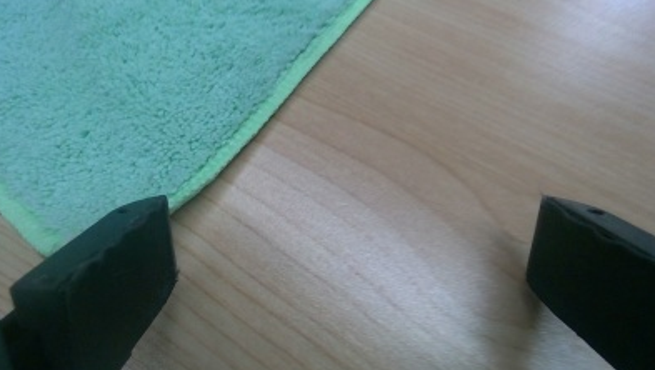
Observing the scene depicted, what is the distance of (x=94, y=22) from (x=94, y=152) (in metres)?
0.07

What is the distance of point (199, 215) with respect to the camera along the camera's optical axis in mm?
108

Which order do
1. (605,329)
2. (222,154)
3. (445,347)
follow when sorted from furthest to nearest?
(222,154) > (445,347) > (605,329)

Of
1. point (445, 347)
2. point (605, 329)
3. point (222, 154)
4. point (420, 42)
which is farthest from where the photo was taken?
point (420, 42)

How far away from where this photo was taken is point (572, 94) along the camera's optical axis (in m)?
0.13

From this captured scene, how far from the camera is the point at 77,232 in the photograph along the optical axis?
0.10 metres

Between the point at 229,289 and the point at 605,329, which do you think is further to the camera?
the point at 229,289

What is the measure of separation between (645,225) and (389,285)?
0.08 metres

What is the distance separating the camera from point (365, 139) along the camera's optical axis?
0.393ft

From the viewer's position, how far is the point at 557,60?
5.30 inches

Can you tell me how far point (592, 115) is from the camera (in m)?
0.12

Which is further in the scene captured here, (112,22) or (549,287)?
(112,22)

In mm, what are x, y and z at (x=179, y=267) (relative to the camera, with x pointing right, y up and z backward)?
(-42, -23, -101)

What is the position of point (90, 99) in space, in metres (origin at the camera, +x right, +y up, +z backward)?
(-0.086, 0.031, -0.128)

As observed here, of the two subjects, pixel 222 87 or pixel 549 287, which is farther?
pixel 222 87

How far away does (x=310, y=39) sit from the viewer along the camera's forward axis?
139 millimetres

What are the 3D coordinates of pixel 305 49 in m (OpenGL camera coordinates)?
(-0.008, 0.051, -0.137)

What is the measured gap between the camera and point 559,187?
11.2 centimetres

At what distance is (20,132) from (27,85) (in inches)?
0.85

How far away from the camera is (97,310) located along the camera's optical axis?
0.194 ft

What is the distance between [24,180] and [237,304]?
8.3 cm

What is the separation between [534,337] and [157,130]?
0.13m
